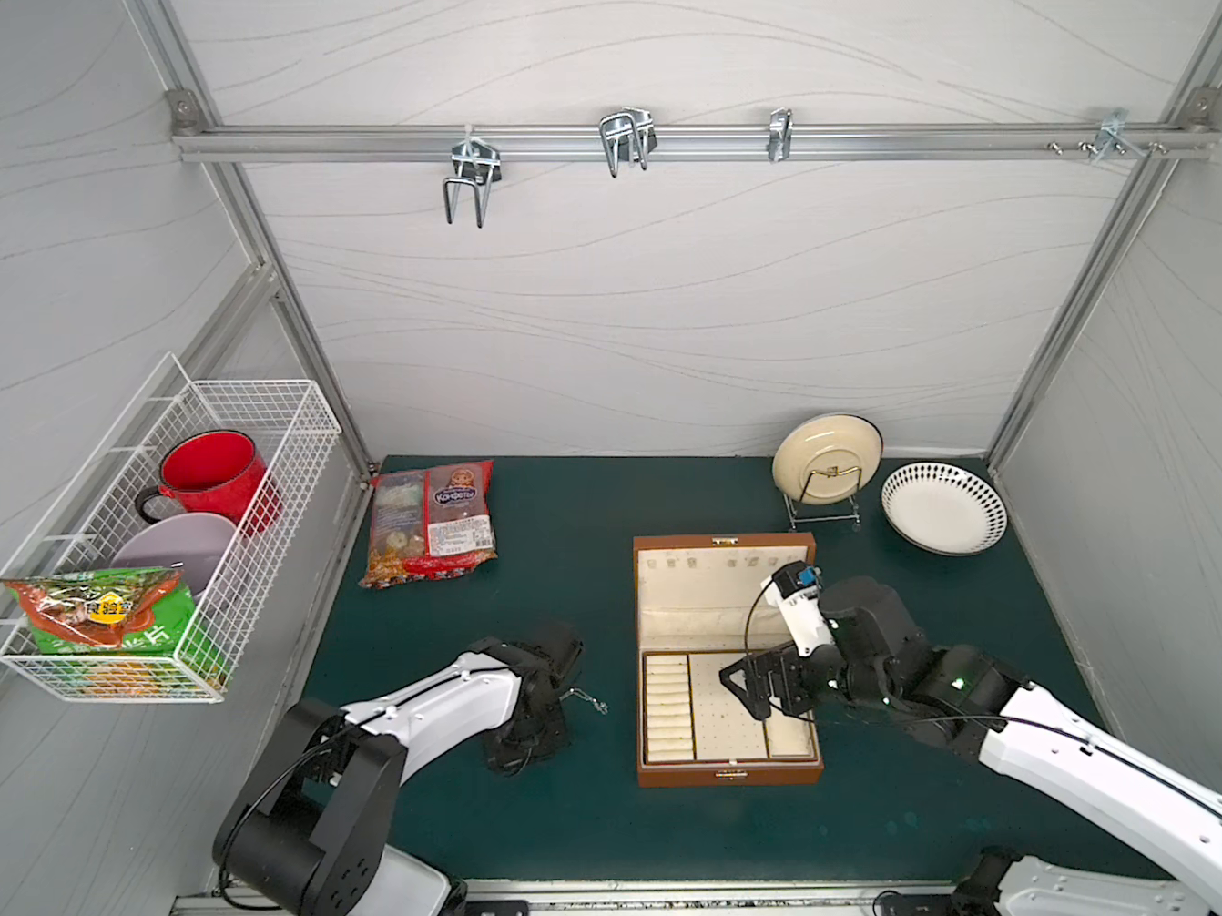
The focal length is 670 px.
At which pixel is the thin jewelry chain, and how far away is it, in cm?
(604, 708), 93.1 cm
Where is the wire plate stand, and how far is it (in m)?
(852, 518), 1.123 m
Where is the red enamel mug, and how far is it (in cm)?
(218, 470), 66.6 cm
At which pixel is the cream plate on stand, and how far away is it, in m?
(824, 459), 1.030 m
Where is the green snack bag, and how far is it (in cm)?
(138, 611), 54.2 cm
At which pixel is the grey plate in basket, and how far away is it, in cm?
(203, 535), 64.7 cm
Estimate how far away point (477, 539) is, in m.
1.068
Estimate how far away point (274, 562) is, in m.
0.681
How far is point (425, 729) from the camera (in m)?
0.514
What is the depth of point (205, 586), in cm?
57.7
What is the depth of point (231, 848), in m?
0.441
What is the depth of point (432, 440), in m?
1.234
